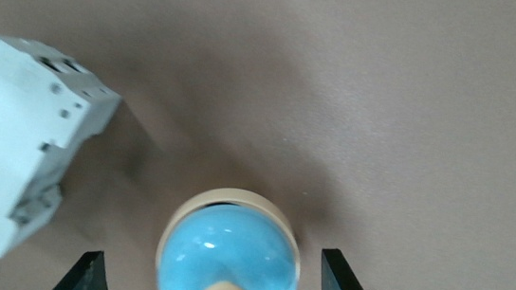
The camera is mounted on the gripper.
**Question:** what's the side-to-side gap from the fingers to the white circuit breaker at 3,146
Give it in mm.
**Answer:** 76 millimetres to the left

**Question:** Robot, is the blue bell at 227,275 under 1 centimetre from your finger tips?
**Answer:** no

